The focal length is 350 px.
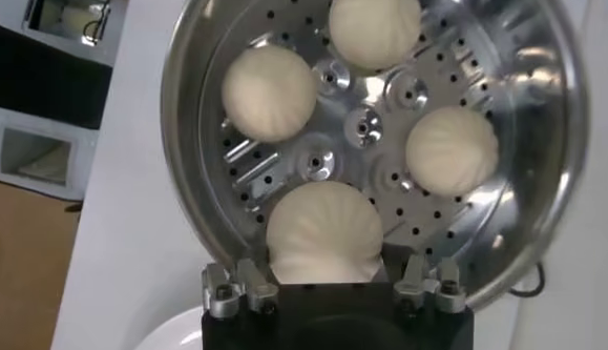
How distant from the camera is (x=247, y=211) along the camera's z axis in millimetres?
296

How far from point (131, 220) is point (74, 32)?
0.84 meters

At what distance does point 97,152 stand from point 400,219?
373 mm

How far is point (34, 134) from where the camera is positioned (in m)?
0.94

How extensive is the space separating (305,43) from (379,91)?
7.7cm

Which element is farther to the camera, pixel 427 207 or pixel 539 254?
pixel 427 207

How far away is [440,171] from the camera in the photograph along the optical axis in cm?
27.0

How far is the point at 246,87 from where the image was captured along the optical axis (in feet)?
0.83

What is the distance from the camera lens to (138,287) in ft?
1.45

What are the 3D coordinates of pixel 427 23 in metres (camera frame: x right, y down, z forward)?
(0.111, -0.135, 0.304)

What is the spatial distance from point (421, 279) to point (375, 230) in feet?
0.24

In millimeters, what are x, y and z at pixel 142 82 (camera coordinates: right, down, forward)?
(-202, -115, 440)

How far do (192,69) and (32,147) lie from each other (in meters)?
0.99

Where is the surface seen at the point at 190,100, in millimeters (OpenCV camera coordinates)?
(-85, -56, 264)

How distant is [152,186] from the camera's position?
0.44 metres

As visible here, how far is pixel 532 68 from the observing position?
260 mm

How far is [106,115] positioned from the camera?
439 millimetres

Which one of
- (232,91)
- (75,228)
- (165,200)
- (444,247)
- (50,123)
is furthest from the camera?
(75,228)

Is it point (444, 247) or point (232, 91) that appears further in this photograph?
point (444, 247)

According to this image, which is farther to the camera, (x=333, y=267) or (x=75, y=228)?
(x=75, y=228)

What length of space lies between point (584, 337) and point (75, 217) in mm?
1316

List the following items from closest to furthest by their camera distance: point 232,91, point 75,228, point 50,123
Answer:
1. point 232,91
2. point 50,123
3. point 75,228

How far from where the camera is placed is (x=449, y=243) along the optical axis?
1.001 feet
